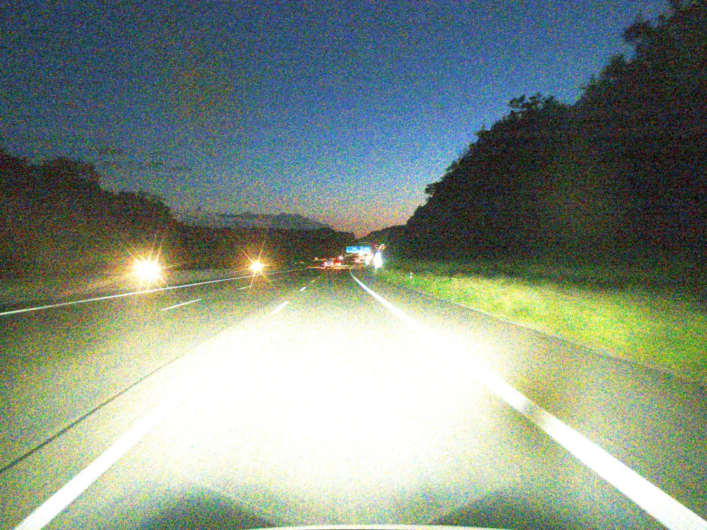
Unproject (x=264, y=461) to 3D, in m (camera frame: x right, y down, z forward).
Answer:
(-0.70, 1.47, 5.60)

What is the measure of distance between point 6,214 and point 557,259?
201ft

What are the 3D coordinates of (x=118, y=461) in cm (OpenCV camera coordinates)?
(-184, 147, 559)

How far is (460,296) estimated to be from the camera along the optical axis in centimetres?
3000

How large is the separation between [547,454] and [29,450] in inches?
168

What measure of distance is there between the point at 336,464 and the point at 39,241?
269 feet

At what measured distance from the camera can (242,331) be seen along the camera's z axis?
15923mm

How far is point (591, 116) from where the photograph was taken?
193 feet

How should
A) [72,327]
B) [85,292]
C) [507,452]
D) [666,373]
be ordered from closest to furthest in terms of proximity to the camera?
[507,452], [666,373], [72,327], [85,292]

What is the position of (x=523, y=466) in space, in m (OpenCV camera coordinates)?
(1.32, 1.49, 5.56)

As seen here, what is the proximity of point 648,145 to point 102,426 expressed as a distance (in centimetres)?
4571

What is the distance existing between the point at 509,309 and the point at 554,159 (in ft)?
170

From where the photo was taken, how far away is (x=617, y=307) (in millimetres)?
14172

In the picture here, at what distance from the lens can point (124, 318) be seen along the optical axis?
19.2 meters

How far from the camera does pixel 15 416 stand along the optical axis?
705cm

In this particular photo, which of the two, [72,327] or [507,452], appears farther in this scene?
[72,327]

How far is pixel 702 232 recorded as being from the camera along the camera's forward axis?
21.2 m

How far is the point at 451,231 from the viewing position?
7942 cm

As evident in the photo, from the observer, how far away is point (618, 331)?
13.3 meters

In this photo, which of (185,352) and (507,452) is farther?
(185,352)

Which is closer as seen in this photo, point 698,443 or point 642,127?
point 698,443

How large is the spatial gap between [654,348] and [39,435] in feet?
31.0

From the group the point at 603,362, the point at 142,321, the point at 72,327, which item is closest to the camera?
the point at 603,362
